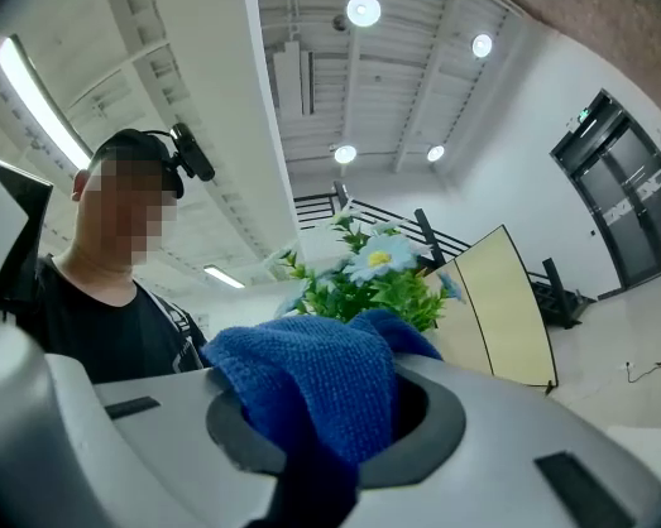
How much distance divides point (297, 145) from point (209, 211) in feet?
12.424

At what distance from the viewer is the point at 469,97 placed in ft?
11.548

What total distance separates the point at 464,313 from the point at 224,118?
3.480 meters

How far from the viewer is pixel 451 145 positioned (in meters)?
4.934

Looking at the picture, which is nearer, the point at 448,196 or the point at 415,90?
the point at 415,90

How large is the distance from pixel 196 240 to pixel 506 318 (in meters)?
4.412

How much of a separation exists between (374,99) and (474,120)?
3.013m

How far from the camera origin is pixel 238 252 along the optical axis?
10.730ft

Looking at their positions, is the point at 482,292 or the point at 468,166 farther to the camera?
the point at 468,166

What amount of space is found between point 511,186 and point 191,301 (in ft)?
29.013

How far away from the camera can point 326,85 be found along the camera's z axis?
3.326 metres

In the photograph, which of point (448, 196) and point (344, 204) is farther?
point (448, 196)

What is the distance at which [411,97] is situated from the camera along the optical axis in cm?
371.0

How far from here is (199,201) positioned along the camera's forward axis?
1.933 meters

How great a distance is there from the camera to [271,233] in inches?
89.11

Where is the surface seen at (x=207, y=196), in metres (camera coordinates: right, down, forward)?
(-1.274, -0.682, 1.718)

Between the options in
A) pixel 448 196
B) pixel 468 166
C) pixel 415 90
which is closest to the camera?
pixel 415 90

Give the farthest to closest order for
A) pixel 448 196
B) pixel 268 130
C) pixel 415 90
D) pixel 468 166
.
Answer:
pixel 448 196 → pixel 468 166 → pixel 415 90 → pixel 268 130

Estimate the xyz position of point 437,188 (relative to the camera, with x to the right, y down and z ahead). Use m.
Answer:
(3.721, -2.589, 5.739)

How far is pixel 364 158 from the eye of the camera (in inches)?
219.39

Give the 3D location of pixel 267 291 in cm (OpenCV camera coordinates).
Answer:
(-155.1, 67.3, 456.6)

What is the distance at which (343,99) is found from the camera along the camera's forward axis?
145.73 inches

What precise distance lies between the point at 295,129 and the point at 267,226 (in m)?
3.770
